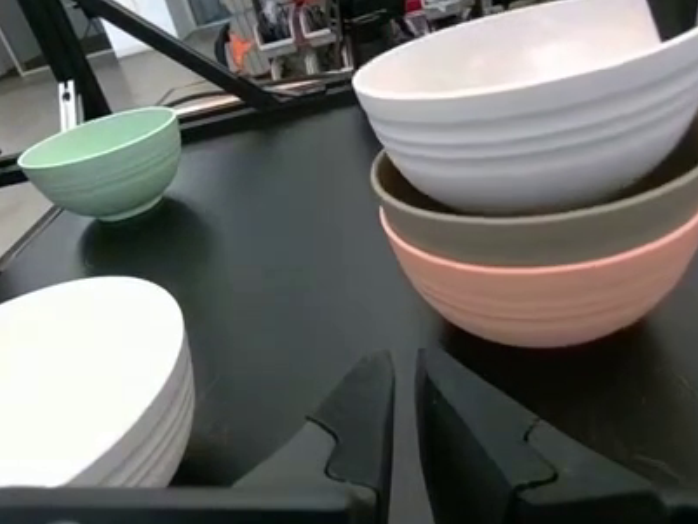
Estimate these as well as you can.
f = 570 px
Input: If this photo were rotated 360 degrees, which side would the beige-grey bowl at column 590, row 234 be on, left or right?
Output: Right
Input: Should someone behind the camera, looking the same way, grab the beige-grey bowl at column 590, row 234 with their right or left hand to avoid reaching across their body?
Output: Right
